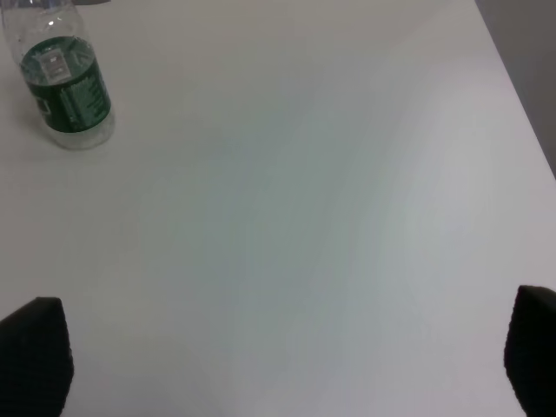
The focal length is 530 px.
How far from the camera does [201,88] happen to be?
510 millimetres

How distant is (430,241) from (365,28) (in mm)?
290

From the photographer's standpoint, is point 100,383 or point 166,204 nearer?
point 100,383

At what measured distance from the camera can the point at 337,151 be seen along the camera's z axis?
471 millimetres

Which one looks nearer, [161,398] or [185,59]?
[161,398]

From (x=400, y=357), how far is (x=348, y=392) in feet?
0.144

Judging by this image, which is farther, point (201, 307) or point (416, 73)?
point (416, 73)

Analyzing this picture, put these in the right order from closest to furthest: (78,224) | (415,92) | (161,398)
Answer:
1. (161,398)
2. (78,224)
3. (415,92)

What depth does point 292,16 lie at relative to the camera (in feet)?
1.964

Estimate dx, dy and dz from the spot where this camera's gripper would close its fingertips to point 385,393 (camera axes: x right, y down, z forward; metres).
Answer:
(0.064, 0.087, 0.218)

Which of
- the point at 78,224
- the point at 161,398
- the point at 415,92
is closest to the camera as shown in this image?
the point at 161,398

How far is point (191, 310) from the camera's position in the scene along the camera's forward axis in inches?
14.32

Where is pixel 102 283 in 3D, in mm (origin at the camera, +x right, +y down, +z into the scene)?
(-124, 52, 372)

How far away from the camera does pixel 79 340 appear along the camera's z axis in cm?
34.4

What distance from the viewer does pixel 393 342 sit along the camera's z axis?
36.0 centimetres

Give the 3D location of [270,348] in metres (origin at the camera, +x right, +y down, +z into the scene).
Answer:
(-0.006, 0.092, 0.350)

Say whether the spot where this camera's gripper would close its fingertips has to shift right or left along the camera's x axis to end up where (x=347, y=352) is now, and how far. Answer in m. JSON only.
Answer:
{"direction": "right", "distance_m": 0.042}

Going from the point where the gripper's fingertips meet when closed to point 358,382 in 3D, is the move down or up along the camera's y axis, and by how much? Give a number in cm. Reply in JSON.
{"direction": "down", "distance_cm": 8.1}

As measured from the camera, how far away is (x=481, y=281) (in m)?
0.397

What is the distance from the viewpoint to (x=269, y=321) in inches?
14.27

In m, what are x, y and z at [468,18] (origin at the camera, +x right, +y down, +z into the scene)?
(0.220, -0.223, 0.624)

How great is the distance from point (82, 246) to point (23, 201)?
0.215 feet

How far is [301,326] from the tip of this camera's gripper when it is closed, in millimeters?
248

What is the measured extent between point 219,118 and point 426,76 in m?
0.222

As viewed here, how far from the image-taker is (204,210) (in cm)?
41.8

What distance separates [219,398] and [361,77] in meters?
0.348

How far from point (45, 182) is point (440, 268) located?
1.033ft
